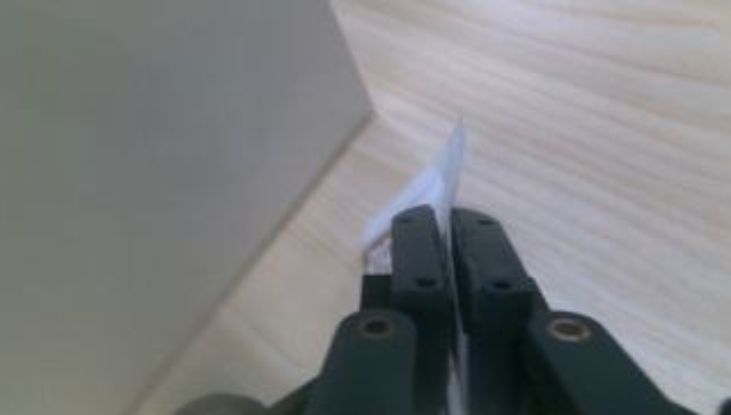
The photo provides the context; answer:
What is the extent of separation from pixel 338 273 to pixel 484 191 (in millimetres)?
47

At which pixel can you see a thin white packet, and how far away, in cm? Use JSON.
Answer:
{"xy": [441, 179], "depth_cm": 13.7}

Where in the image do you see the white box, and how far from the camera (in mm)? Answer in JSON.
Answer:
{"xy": [120, 161], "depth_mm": 102}

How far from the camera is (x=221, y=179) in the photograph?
0.124 m

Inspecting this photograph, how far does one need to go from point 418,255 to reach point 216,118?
5.8cm

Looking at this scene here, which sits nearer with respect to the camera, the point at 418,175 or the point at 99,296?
the point at 99,296

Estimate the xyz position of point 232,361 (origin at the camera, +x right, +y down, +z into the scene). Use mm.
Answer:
(-35, 41, 135)

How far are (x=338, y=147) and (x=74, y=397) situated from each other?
9.3 cm

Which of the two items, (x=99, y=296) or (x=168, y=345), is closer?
(x=99, y=296)

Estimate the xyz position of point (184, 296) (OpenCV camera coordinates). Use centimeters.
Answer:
(-4.6, 2.3, 13.1)

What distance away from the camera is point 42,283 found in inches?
3.95

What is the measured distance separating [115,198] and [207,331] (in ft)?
0.171

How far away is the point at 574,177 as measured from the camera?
13.2 cm

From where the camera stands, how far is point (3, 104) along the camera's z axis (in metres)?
0.083

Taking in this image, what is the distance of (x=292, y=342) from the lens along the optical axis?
133 millimetres

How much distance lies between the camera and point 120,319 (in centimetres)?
11.8

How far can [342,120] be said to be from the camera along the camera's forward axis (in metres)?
0.151

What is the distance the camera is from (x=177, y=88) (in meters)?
0.105

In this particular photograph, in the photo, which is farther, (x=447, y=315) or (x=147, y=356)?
(x=147, y=356)
